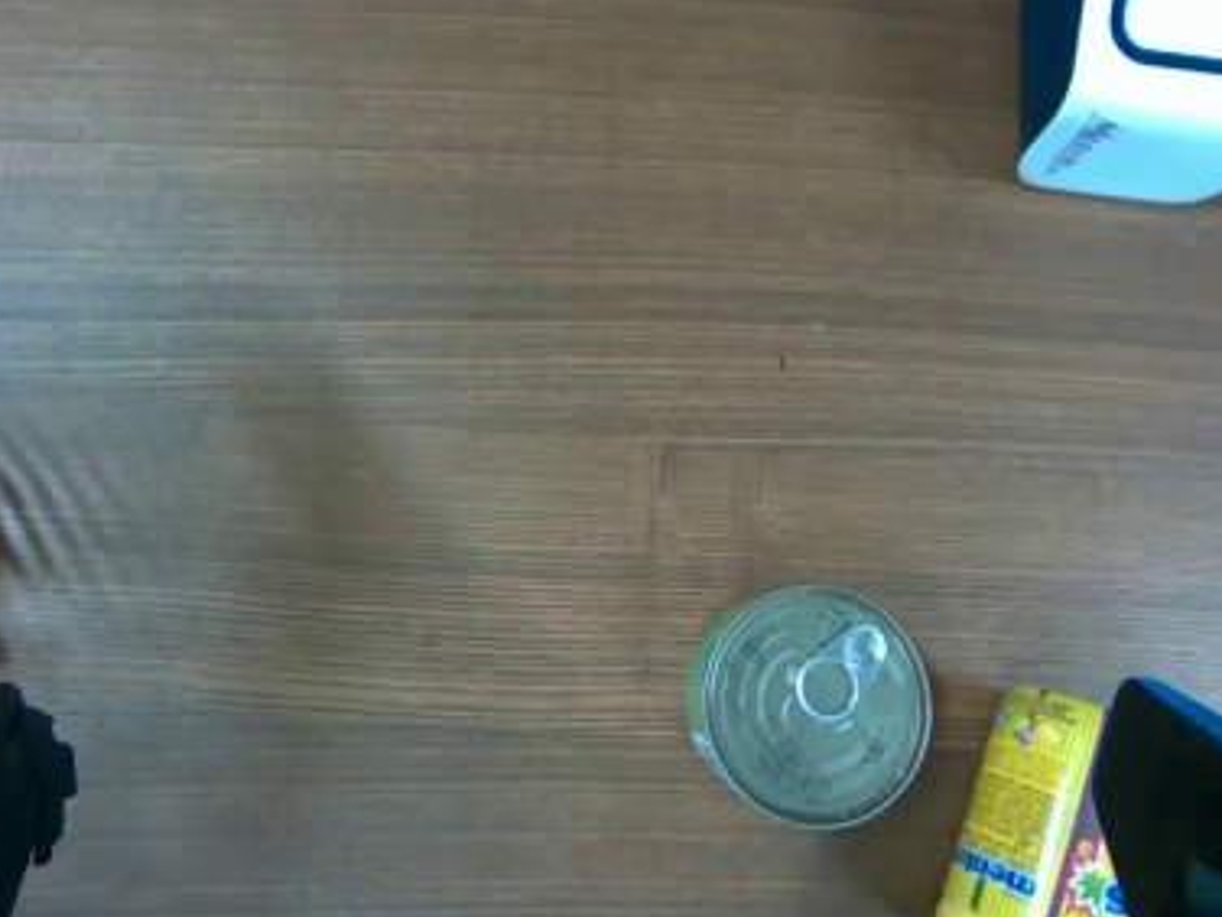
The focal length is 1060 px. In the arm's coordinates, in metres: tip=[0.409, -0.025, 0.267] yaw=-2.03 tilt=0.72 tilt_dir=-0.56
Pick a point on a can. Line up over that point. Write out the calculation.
Can: at (807, 677)
Where the gripper would land: (502, 669)
Error right in the picture ≈ 0.098 m
Error up in the picture ≈ -0.002 m
Picture right, in the arm's axes = (cos(yaw), sin(yaw)) = (cos(-2.03), sin(-2.03)) = (-0.443, -0.896)
Picture up, in the arm's axes = (-sin(yaw), cos(yaw)) = (0.896, -0.443)
Move = error right * picture right + error up * picture up = 0.098 * (-0.443, -0.896) + (-0.002) * (0.896, -0.443) = (-0.045, -0.087) m
New position = tip + move = (0.409, -0.025) + (-0.045, -0.087) = (0.364, -0.112) m
Distance to move = sqrt((-0.045)^2 + (-0.087)^2) = 0.098 m
Lined up already (within 0.02 m)? 0.098 >= 0.02, so no
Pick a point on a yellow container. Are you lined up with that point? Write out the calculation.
Yellow container: at (1031, 899)
Where the gripper would land: (502, 669)
Error right in the picture ≈ 0.158 m
Error up in the picture ≈ -0.065 m
Picture right, in the arm's axes = (cos(yaw), sin(yaw)) = (cos(-2.03), sin(-2.03)) = (-0.443, -0.896)
Picture up, in the arm's axes = (-sin(yaw), cos(yaw)) = (0.896, -0.443)
Move = error right * picture right + error up * picture up = 0.158 * (-0.443, -0.896) + (-0.065) * (0.896, -0.443) = (-0.128, -0.113) m
New position = tip + move = (0.409, -0.025) + (-0.128, -0.113) = (0.281, -0.138) m
Distance to move = sqrt((-0.128)^2 + (-0.113)^2) = 0.171 m
Lined up (within 0.02 m)? 0.171 >= 0.02, so no
